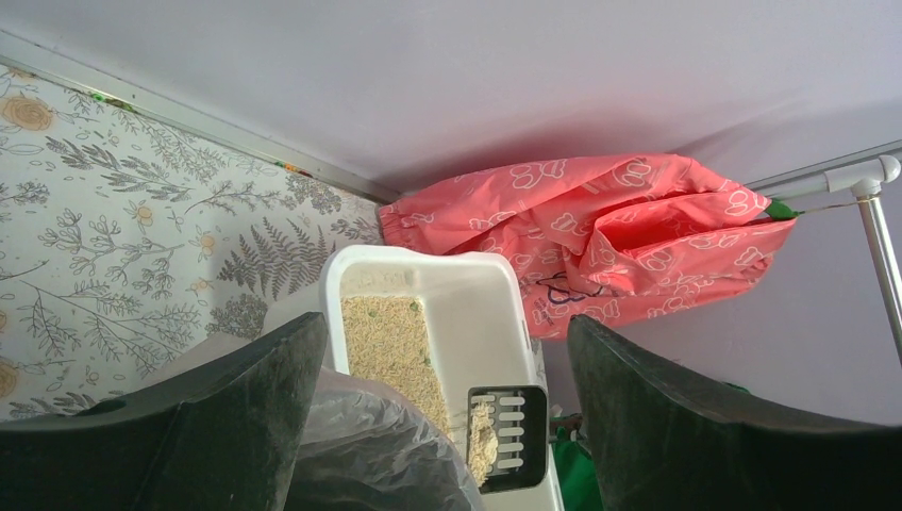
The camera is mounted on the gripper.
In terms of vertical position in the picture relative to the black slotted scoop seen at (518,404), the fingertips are further up.
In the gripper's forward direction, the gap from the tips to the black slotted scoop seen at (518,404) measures 10.8 centimetres.
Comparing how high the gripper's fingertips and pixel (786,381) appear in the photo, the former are higher.
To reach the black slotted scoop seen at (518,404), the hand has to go right.
